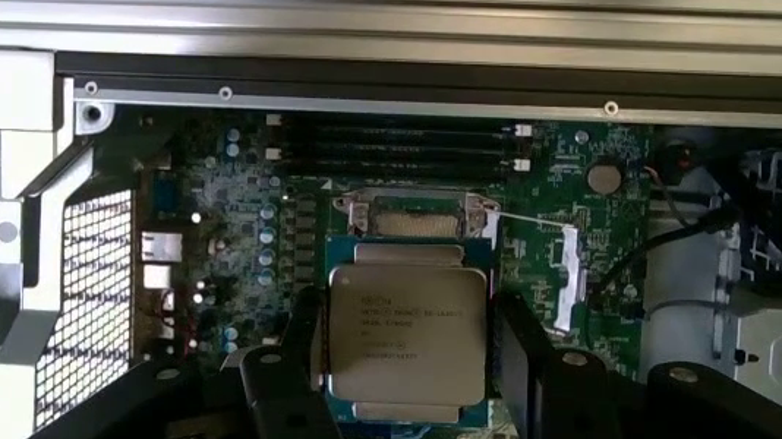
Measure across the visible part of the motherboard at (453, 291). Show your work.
True span: about 28.9 cm
Edges: (172, 283), (641, 298)
Span in pixels = sqrt((641 - 172)^2 + (298 - 283)^2) = 469 px
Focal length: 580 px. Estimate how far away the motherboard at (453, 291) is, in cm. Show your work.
Distance from the camera = focal length * true span / span in pixels = 580 * 28.9 / 469 = 35.7 cm
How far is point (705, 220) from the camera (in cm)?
31.4
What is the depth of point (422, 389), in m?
0.140
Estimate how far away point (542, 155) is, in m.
0.354
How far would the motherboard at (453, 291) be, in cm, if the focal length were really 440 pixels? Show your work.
Distance from the camera = focal length * true span / span in pixels = 440 * 28.9 / 469 = 27.1 cm
